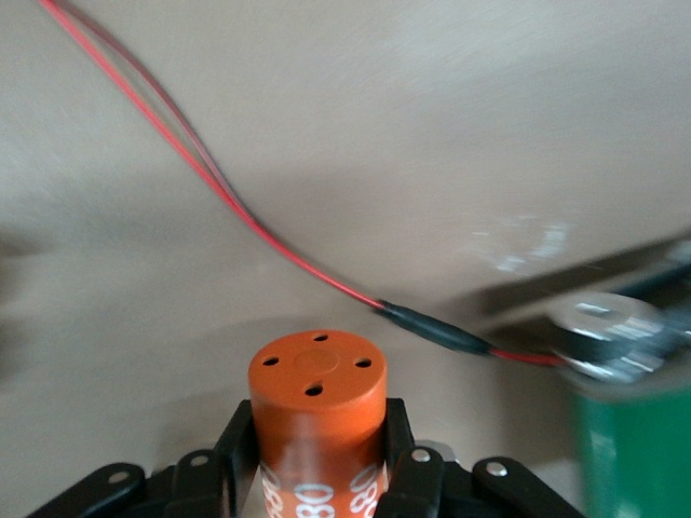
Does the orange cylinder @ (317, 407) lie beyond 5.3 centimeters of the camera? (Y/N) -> Y
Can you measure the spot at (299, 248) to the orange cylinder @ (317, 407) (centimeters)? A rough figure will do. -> I get 8 centimeters.
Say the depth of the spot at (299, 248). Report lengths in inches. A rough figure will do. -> The depth is 7 inches.
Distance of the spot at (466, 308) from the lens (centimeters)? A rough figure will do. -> Close to 20 centimeters.
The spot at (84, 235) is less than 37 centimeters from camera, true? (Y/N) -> Y
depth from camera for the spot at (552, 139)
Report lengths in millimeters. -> Close to 177 millimeters.
